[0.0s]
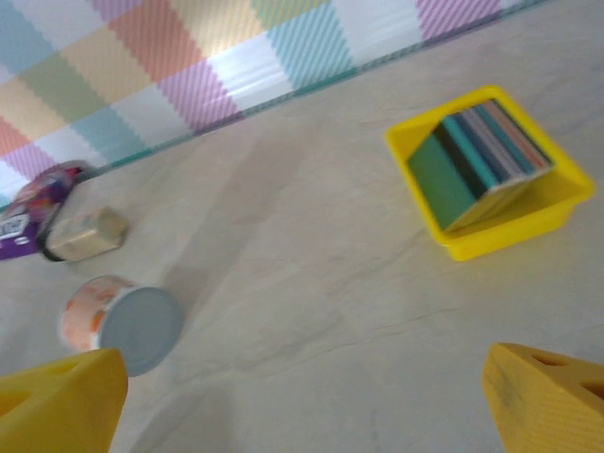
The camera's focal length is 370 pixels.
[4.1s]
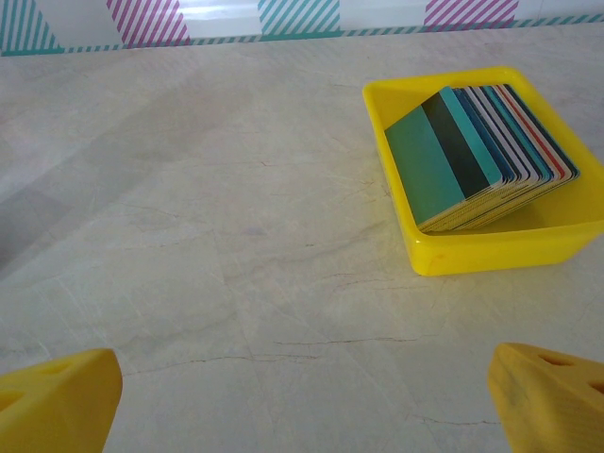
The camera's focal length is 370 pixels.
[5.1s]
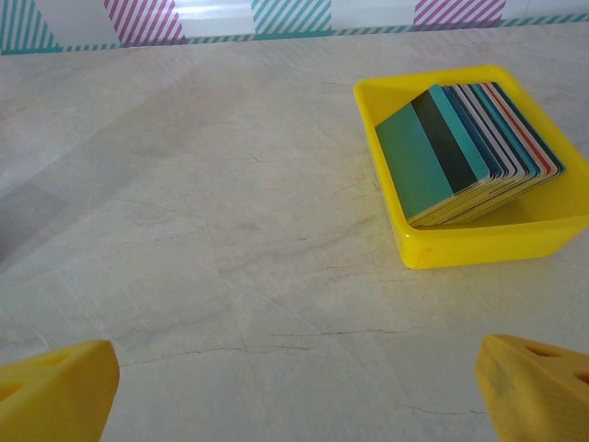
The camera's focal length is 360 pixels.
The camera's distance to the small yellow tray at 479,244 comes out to 17 centimetres.
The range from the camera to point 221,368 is 17 centimetres.
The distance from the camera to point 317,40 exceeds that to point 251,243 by 16 centimetres.
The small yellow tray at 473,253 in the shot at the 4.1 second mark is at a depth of 17 centimetres.
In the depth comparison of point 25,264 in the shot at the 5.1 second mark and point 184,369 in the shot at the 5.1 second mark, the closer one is point 184,369 in the shot at the 5.1 second mark.
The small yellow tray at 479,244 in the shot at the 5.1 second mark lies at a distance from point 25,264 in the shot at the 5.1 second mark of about 25 centimetres.
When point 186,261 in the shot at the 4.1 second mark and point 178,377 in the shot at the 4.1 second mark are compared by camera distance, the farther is point 186,261 in the shot at the 4.1 second mark.
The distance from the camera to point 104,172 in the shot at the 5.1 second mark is 27 centimetres.
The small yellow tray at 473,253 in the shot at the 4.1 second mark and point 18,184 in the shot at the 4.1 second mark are 31 centimetres apart.
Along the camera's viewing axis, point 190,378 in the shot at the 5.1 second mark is 16 centimetres out.
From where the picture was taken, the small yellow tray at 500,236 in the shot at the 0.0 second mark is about 24 centimetres away.
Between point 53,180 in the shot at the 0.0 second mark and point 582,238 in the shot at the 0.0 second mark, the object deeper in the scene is point 53,180 in the shot at the 0.0 second mark.
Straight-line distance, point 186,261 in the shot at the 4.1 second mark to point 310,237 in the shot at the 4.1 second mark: 7 centimetres.
